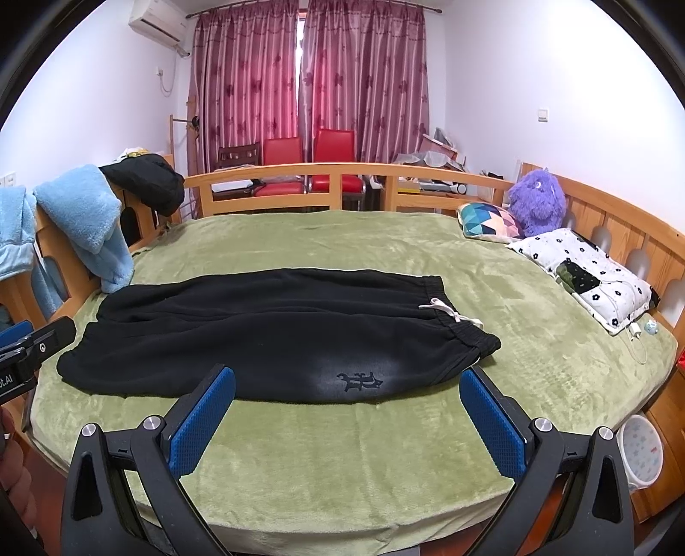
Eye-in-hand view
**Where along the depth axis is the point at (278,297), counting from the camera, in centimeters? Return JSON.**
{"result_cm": 62.1}

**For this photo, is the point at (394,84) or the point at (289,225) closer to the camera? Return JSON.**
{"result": "point at (289,225)"}

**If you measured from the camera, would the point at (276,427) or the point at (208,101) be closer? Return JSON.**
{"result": "point at (276,427)"}

